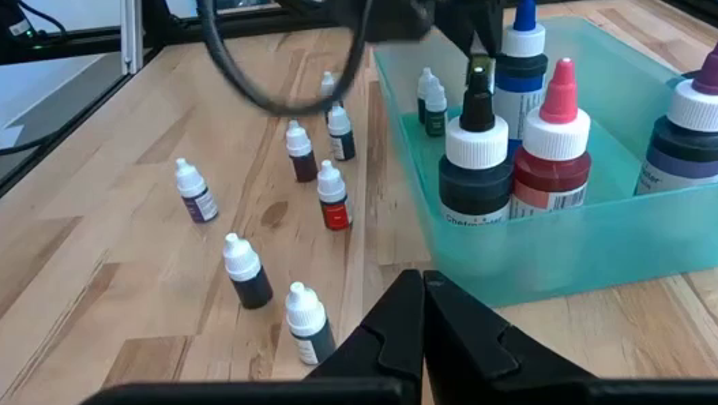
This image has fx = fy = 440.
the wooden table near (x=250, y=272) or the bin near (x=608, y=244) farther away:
the wooden table
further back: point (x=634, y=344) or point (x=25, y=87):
point (x=25, y=87)
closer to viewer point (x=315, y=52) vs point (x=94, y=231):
point (x=94, y=231)
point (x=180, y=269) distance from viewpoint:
0.289 m
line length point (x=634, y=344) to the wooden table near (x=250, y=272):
0.194 m
